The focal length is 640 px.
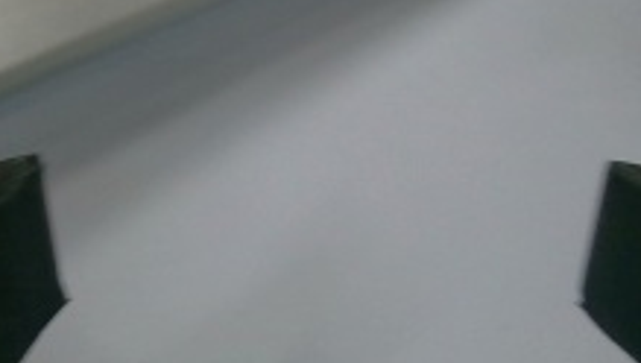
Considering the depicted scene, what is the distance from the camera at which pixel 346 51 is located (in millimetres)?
263

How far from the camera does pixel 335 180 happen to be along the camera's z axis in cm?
22.1

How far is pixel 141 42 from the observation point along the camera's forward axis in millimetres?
245

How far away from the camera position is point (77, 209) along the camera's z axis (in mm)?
195

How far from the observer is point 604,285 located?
9.6 centimetres

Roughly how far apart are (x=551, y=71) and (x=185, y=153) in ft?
0.529

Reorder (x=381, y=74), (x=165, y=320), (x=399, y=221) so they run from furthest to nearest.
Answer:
(x=381, y=74), (x=399, y=221), (x=165, y=320)

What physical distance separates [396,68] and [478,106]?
0.118ft

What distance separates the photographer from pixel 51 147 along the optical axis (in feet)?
0.680

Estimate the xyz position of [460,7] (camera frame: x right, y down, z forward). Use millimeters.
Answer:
(63, -79, 295)

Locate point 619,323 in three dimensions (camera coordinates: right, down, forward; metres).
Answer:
(0.043, 0.020, 0.093)

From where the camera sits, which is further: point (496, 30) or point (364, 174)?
point (496, 30)

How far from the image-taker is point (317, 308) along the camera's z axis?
190mm

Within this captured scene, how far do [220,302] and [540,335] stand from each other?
0.323 feet

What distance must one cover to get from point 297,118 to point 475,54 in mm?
91

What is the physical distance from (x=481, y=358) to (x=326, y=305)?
0.048 m

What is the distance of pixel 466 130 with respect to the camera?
24.7 cm

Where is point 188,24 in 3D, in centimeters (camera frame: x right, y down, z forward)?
(-5.3, -6.3, 25.6)

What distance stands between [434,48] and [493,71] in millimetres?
26

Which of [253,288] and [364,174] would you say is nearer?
[253,288]

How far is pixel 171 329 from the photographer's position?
0.177 m

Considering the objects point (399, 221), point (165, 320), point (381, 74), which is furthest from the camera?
point (381, 74)

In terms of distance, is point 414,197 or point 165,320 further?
point 414,197
